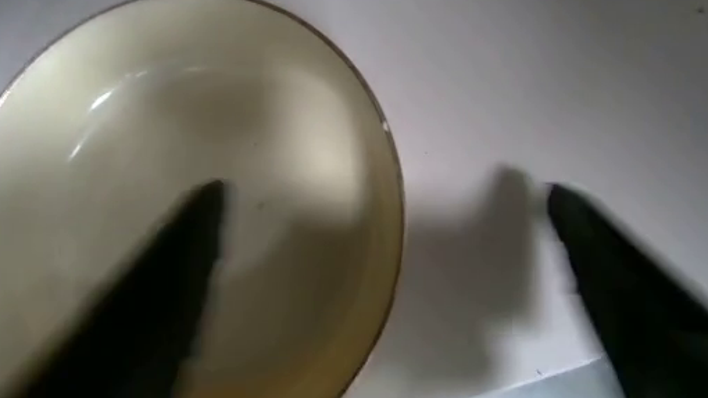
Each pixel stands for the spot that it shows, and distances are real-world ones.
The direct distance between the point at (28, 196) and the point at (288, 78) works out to 11.0 cm.
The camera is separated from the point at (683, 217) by 15.6 cm.
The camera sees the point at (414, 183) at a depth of 17.5 cm.
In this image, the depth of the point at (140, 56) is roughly 18.1 cm.
